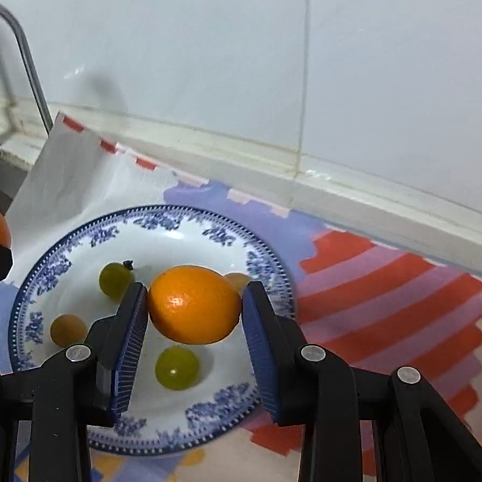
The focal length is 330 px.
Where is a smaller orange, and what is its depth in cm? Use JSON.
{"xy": [194, 304], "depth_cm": 11.1}
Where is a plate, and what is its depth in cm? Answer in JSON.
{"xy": [61, 279], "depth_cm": 26.2}
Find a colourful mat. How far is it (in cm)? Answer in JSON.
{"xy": [378, 289], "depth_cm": 23.0}
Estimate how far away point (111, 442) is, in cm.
15.5
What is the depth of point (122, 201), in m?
0.333
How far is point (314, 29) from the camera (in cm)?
20.3
